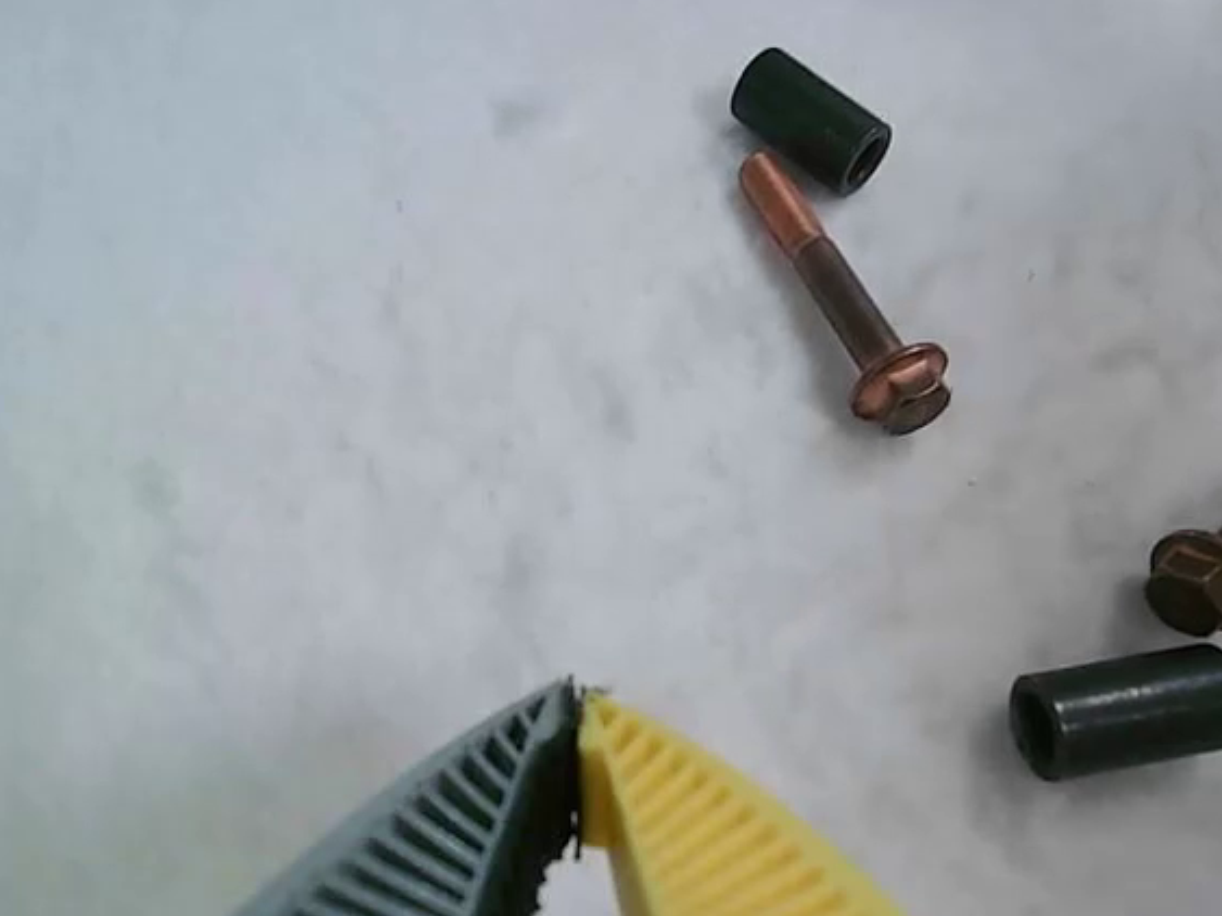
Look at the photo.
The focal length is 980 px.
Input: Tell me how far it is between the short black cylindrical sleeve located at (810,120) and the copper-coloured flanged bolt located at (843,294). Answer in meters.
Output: ~0.050 m
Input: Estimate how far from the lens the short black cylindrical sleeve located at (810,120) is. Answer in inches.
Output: ~9.3 in
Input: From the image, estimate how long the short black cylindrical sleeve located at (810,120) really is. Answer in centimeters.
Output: ~4.1 cm
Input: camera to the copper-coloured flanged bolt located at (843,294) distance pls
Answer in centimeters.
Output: ~21.6 cm
